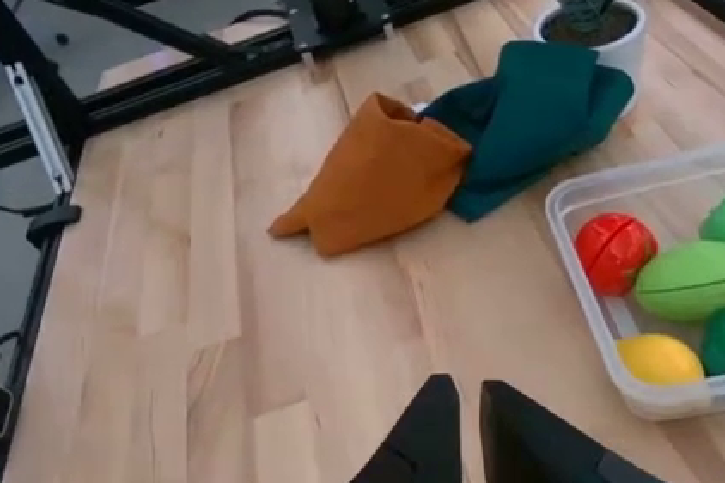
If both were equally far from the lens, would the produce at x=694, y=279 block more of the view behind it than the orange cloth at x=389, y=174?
no
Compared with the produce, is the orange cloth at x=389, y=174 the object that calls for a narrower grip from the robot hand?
no
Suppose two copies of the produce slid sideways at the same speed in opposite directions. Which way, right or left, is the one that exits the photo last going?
left
